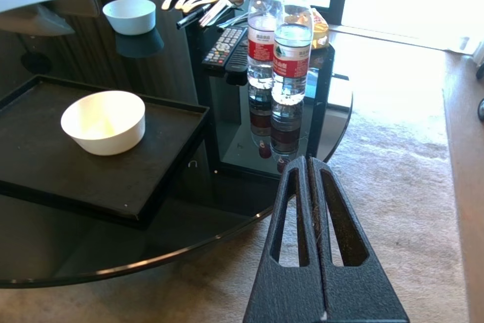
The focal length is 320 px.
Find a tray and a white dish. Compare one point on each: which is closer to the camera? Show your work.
Tray: at (27, 164), depth ~ 46.4 cm
White dish: at (102, 121), depth ~ 52.5 cm
Compare the depths: 46.4 < 52.5
Closer: tray
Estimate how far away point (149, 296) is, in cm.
78.2
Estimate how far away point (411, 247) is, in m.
0.909
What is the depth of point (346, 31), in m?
1.839
